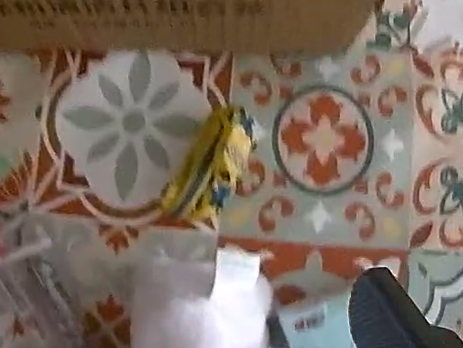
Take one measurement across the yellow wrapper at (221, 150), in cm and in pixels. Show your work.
Real size ≈ 5.5 cm
Edge pixels: (182, 222), (244, 110)
Size in the image = sqrt((244 - 182)^2 + (222 - 110)^2) = 128 px
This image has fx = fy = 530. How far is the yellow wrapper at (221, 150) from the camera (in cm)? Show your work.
Distance from the camera = focal length * real size / size in the image = 530 * 5.5 / 128 = 22.8 cm
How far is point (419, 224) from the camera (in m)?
0.235
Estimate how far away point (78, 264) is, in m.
0.247
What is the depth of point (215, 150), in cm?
22.0
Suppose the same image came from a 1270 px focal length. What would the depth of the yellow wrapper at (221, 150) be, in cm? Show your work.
Distance from the camera = focal length * real size / size in the image = 1270 * 5.5 / 128 = 54.6 cm
